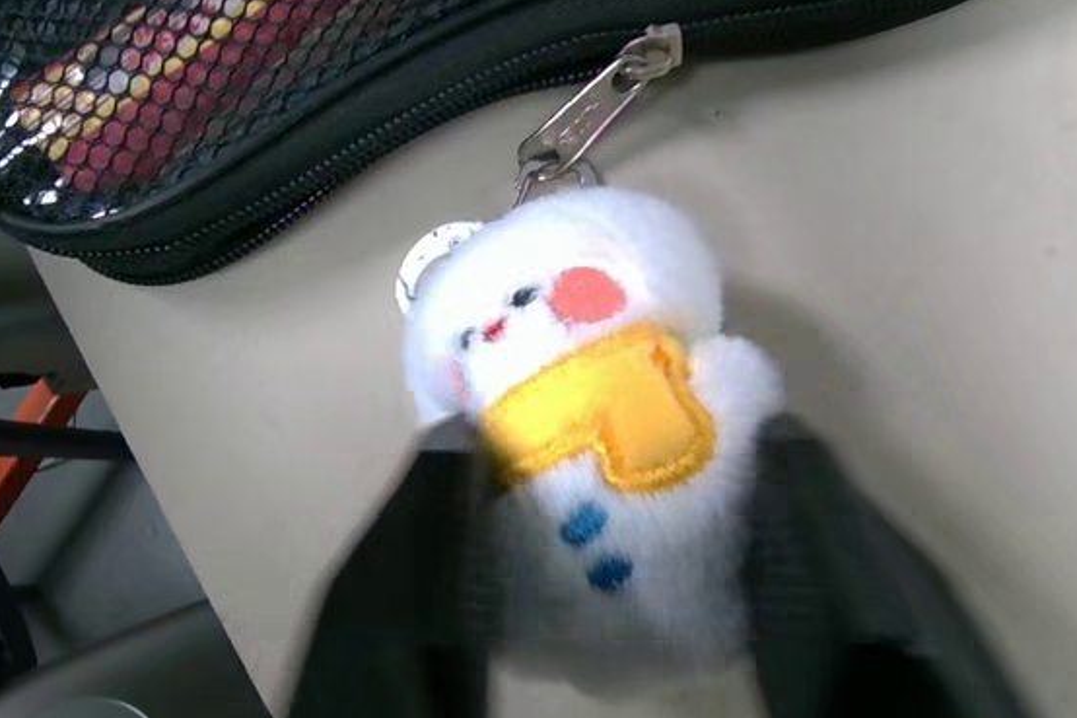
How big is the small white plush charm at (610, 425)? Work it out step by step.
True span: about 5.8 cm
Edges: (532, 204), (697, 667)
Span in the image = sqrt((697 - 532)^2 + (667 - 204)^2) = 492 px
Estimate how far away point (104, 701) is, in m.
0.250
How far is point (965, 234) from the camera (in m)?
0.124
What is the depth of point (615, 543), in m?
0.078
